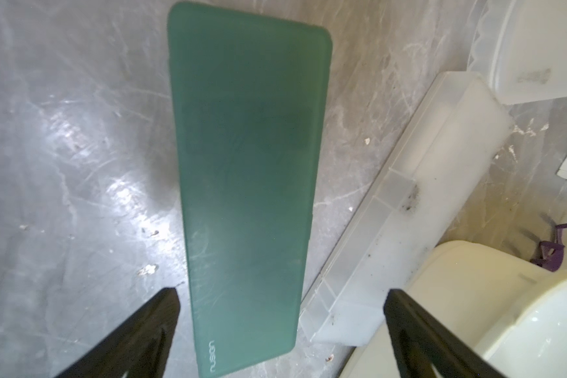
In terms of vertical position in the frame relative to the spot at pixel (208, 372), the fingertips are further up.
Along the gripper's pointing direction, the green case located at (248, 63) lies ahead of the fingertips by 38 millimeters.
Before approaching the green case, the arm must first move 12 millimeters to the left and 86 millimeters up.
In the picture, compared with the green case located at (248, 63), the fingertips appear lower.
